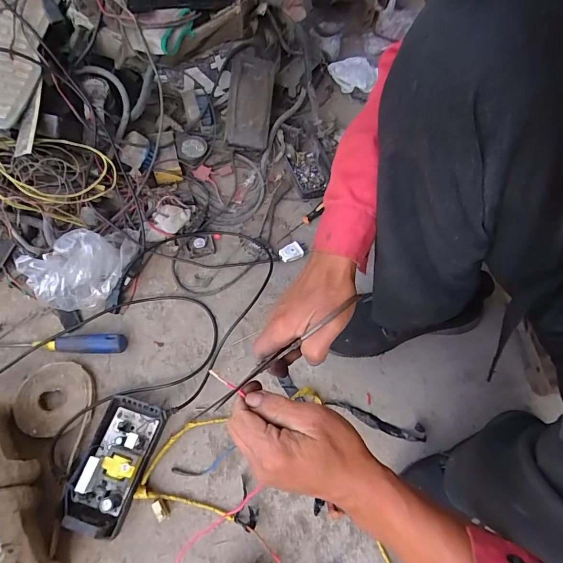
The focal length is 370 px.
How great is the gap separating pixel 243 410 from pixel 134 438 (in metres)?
0.298

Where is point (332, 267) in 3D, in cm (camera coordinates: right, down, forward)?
(5.1, -1.3, 36.2)

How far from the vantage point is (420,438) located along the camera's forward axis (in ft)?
1.842

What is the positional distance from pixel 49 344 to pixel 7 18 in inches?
21.41

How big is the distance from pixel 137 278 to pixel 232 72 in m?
0.476

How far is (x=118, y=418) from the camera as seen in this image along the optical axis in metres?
0.554

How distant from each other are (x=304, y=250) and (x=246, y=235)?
0.119 meters

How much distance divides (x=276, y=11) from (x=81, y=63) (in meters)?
0.388

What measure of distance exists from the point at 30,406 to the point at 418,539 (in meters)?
0.559

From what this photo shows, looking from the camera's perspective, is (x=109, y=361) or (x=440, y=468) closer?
(x=440, y=468)

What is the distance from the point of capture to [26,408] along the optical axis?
55.5 cm

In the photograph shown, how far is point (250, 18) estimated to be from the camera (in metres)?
0.719

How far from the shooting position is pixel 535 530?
25.6 cm

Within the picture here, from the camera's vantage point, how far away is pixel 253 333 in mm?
643

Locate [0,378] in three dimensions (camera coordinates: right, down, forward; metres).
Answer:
(-0.438, 0.151, 0.573)

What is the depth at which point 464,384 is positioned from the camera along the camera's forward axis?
609mm

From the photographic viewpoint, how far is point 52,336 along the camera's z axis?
60.0cm

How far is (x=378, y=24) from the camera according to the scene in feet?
3.005

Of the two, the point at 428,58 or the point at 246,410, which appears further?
the point at 246,410

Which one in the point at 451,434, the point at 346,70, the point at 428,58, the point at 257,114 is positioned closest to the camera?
the point at 428,58

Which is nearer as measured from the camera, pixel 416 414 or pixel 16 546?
pixel 16 546

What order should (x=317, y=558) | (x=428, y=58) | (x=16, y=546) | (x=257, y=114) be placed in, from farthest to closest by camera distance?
(x=257, y=114) > (x=317, y=558) > (x=16, y=546) > (x=428, y=58)

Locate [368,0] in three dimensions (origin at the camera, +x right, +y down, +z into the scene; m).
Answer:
(0.215, -0.693, 0.906)
